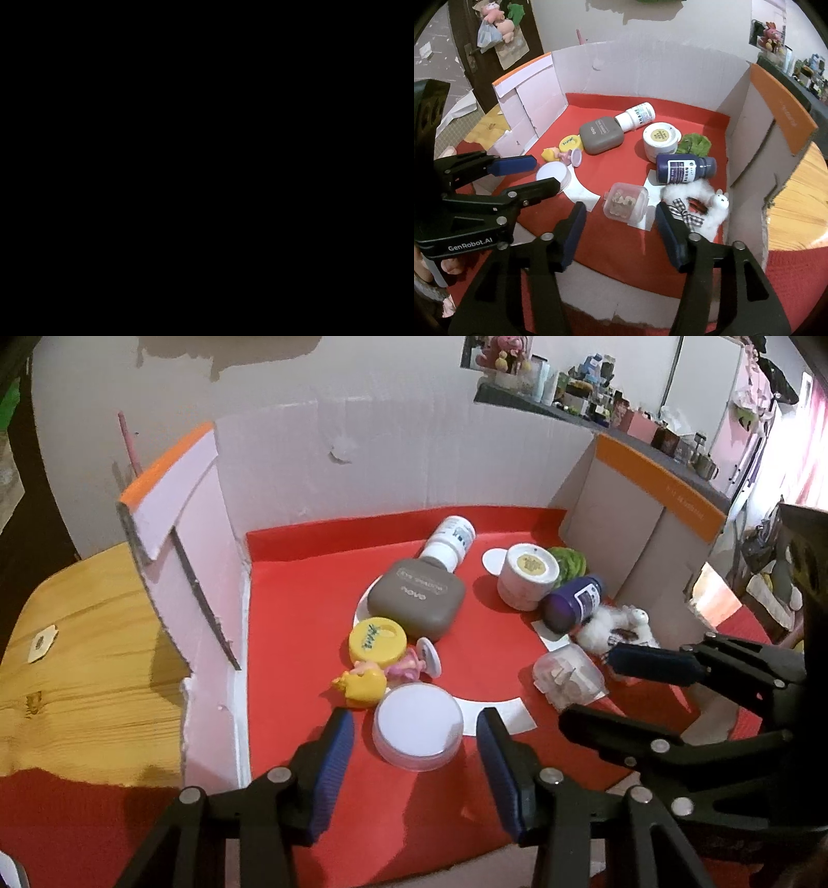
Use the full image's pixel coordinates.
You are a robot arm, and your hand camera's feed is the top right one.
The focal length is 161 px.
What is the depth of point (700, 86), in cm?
15.7
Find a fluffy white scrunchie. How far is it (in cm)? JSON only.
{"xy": [701, 199], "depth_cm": 12.1}
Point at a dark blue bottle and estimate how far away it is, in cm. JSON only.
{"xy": [685, 168], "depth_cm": 13.0}
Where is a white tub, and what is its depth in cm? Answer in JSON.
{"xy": [661, 139], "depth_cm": 15.1}
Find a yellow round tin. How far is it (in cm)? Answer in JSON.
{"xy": [570, 142], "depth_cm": 18.6}
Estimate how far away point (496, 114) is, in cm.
34.7
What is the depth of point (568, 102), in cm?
25.8
